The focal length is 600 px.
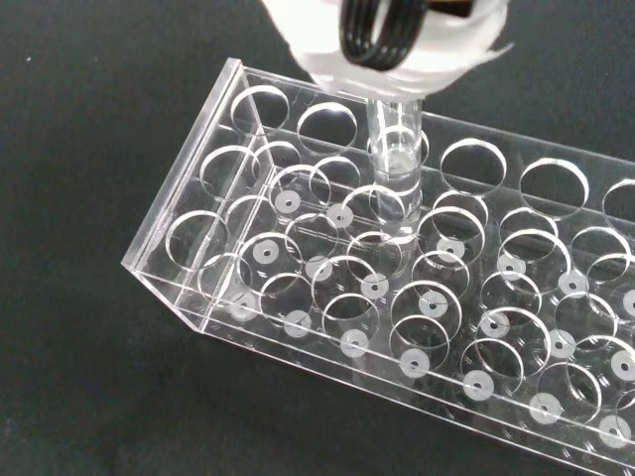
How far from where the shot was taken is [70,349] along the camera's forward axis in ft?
0.809

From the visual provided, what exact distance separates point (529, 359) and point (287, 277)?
0.322 feet

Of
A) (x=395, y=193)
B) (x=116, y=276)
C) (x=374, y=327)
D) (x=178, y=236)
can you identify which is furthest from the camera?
(x=116, y=276)

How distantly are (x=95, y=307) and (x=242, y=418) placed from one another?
0.258 feet

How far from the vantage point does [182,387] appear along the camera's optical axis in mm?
236

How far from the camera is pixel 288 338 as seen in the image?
9.41 inches

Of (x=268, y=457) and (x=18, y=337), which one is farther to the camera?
(x=18, y=337)

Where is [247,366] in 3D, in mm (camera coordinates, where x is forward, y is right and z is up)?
(237, -29, -50)

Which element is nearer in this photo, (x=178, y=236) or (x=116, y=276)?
(x=178, y=236)

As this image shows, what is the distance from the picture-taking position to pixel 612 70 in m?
0.277

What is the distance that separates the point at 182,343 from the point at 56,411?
53mm

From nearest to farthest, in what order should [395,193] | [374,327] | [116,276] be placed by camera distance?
[395,193] < [374,327] < [116,276]

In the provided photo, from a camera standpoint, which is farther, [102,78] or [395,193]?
[102,78]

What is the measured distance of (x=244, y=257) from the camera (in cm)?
25.3

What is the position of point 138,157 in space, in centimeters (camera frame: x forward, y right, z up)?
(28.2, -8.4, 3.8)

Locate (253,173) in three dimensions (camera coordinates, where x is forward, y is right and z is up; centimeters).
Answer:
(23.9, -2.6, 2.6)

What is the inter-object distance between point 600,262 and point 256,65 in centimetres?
17.8

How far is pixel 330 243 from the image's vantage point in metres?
0.252

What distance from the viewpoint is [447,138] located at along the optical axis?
19.2cm

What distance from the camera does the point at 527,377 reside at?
0.224 meters

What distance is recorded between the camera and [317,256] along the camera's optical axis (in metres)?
0.251

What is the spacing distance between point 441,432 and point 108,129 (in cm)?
20.1

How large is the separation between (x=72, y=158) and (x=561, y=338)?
22.6cm
